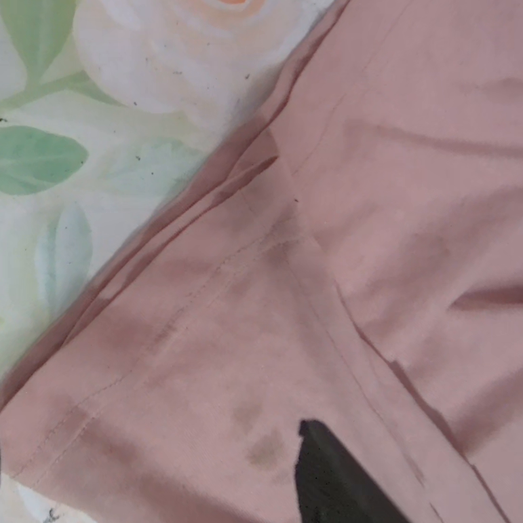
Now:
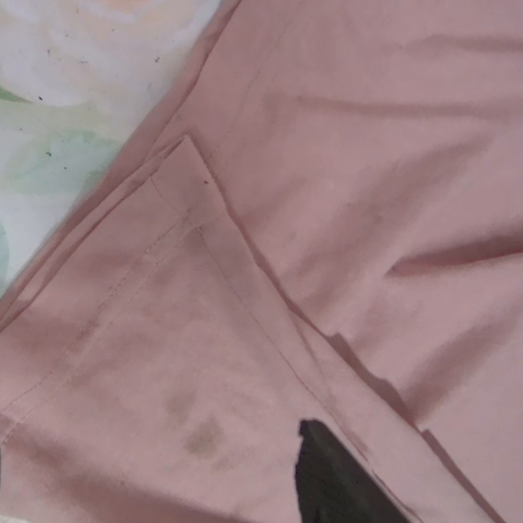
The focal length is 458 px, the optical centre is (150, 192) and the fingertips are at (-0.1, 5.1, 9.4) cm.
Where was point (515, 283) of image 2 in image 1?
out of view
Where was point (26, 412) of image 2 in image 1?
[100, 408]
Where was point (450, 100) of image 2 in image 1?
[520, 143]
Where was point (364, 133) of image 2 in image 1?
[437, 167]
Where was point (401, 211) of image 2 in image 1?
[468, 247]
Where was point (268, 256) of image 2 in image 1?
[338, 278]
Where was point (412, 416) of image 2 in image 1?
[463, 449]
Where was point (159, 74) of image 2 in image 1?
[247, 91]
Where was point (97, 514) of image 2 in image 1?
[162, 515]
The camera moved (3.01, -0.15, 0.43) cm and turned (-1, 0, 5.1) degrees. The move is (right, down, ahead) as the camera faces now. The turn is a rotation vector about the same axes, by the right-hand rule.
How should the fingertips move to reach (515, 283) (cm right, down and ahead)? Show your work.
In image 1: out of view, so can't triangulate
Depth: about 19.9 cm
Right of the camera: about 15.9 cm
Down from the camera: about 3.7 cm
From the fingertips = (right, down, depth) - fingertips = (15.9, 3.7, 19.9) - (-0.1, 5.1, 9.4) = (16.0, -1.4, 10.5) cm
If I closed now, would that point be between the fingertips? no
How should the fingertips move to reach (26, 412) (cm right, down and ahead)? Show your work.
In image 1: (100, 408)
Lens distortion: small
Without the rotation = (100, 408) rotated by (1, 0, -5.1) degrees = (119, 402)
Parallax in x = 119 - 26 = 93 px
Pixels from centre = 119 - 150 = -31 px
Depth = (focal length * move right - pixels from centre * move ahead) / parallax = (458 * 3.01 - (-31) * 0.43) / 93 = (1378.58 - (-13.33)) / 93 = 1391.91 / 93 = 15.0 cm
Right of the camera: about -4.0 cm
Down from the camera: about 6.7 cm
From the fingertips = (right, down, depth) - fingertips = (-4.0, 6.7, 15.0) - (-0.1, 5.1, 9.4) = (-3.9, 1.6, 5.6) cm
If I closed now, would that point be between the fingertips? no
